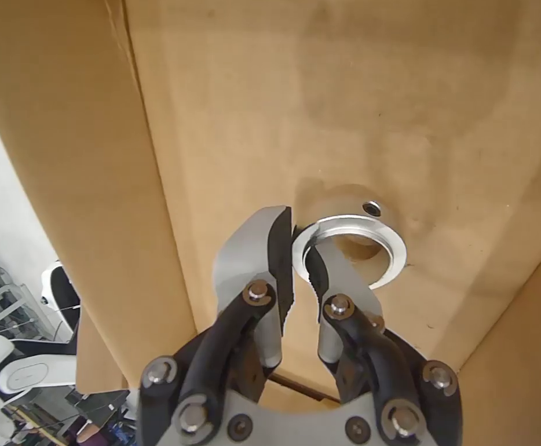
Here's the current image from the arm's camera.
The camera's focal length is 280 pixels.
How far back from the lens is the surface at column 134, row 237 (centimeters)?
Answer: 18.4
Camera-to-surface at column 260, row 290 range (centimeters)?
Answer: 8.4
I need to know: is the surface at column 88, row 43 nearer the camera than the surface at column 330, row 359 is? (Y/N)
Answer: N
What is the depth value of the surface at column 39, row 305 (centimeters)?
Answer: 283.0
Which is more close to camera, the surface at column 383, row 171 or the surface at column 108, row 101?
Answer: surface at column 383, row 171
